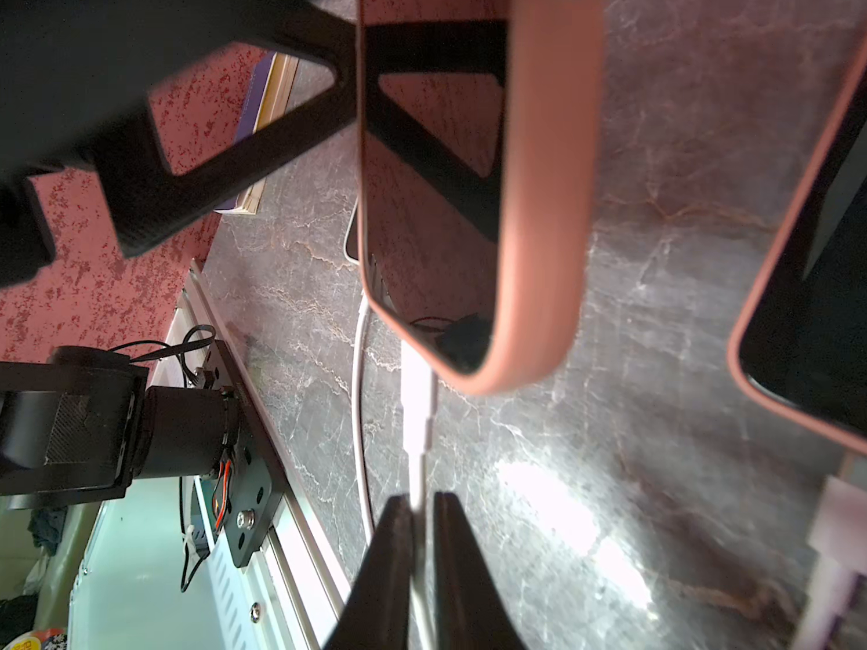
pre-approach TCP alignment for the phone @ (854, 347):
right by 10.2cm, up by 3.7cm
fingertips to the phone @ (854, 347) along approach axis:
1.5cm
